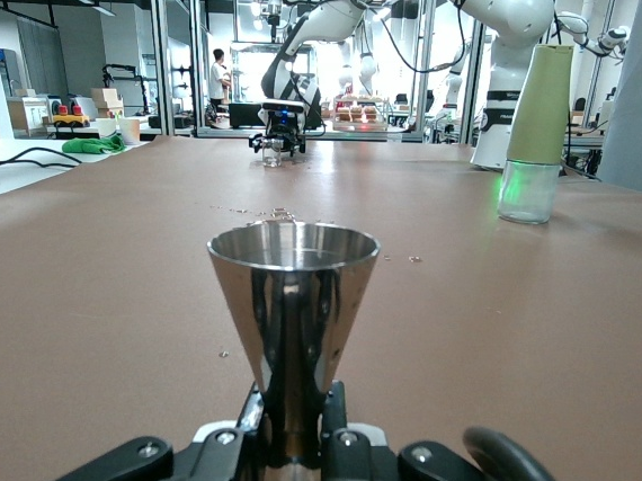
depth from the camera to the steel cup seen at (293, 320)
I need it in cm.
10.9 centimeters
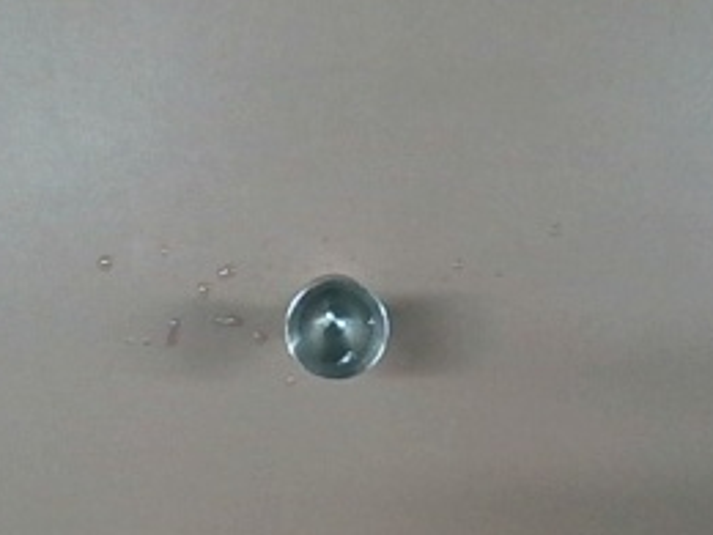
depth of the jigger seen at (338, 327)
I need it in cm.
50.7 centimeters
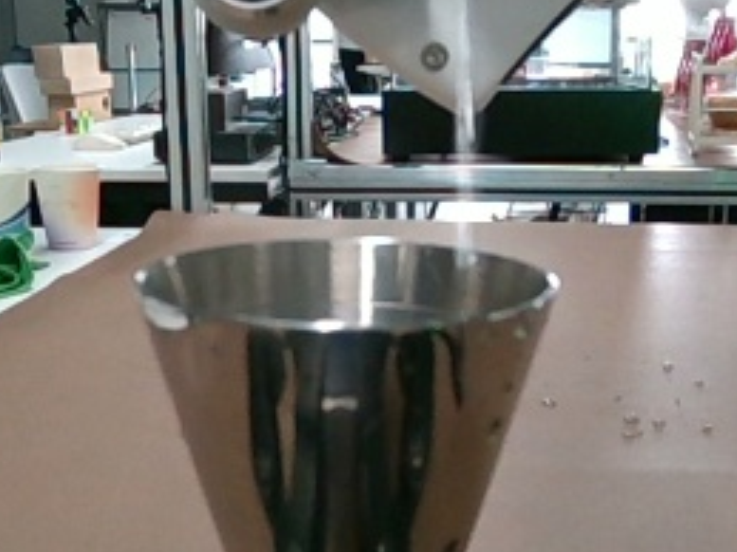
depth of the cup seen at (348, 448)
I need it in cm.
11.1 centimeters
